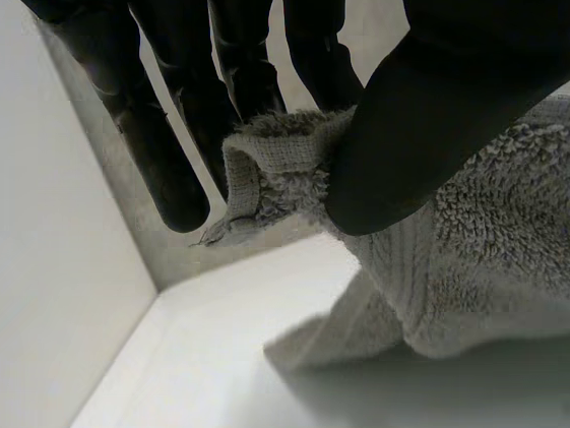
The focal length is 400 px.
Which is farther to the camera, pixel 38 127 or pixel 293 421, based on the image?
pixel 38 127

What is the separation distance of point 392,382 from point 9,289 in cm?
38.1

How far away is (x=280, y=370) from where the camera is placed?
14.57 inches

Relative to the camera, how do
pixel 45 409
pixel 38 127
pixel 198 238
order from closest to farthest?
pixel 45 409, pixel 38 127, pixel 198 238

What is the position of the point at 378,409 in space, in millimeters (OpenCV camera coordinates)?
(68, 142, 284)

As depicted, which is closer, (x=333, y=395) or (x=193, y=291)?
(x=333, y=395)

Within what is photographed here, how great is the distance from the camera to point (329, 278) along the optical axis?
536 millimetres

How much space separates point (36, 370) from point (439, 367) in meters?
0.385

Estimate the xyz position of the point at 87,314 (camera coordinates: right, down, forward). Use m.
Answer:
(-0.252, 0.129, 0.514)

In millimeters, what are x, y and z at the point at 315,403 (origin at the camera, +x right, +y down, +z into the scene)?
(24, 151, 314)

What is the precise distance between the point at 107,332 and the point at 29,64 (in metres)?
0.393

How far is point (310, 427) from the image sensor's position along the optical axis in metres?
0.292

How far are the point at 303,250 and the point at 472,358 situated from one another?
0.404m

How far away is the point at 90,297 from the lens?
532mm

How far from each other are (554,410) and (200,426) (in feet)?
0.863

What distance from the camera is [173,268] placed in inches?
29.35

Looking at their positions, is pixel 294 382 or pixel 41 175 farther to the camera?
pixel 41 175

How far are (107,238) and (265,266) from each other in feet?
0.830

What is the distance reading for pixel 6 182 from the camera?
0.455 metres

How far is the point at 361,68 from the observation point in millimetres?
676

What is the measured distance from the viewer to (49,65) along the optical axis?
626 millimetres

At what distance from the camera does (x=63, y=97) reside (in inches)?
24.98

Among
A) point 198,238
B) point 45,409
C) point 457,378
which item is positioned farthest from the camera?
point 198,238
